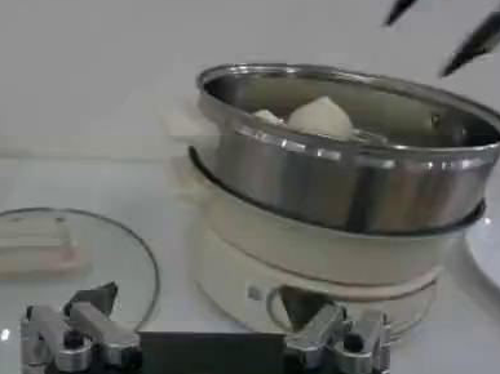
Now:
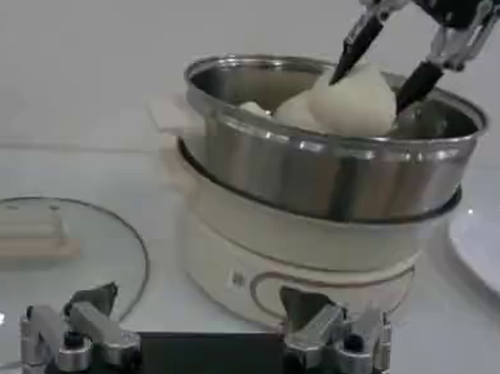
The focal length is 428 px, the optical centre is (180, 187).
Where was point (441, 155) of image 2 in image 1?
[465, 164]
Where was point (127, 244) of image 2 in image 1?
[135, 256]
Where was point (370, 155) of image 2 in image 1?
[390, 164]
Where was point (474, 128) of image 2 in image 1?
[498, 136]
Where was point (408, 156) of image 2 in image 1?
[431, 165]
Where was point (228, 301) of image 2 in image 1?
[243, 316]
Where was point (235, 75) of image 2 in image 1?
[248, 83]
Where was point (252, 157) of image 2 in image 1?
[267, 166]
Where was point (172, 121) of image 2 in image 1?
[183, 130]
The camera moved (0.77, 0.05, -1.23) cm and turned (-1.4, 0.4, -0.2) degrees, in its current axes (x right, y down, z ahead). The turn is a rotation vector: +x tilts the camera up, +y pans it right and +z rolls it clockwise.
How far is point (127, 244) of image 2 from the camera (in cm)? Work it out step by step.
Match in image 1: (135, 256)
Lens distortion: small
With the camera's turn undone = (135, 256) rotated by (1.4, -0.4, 0.2) degrees = (132, 245)
Disparity in x = 132 - 127 = 5 px, too small to triangulate
Depth by eye ≈ 54.2 cm
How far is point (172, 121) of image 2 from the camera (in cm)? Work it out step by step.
Match in image 1: (183, 130)
Lens distortion: small
With the camera's turn undone = (183, 130) rotated by (1.4, -0.4, 0.2) degrees = (180, 119)
Disparity in x = 180 - 172 = 8 px, too small to triangulate
Depth by eye ≈ 39.1 cm
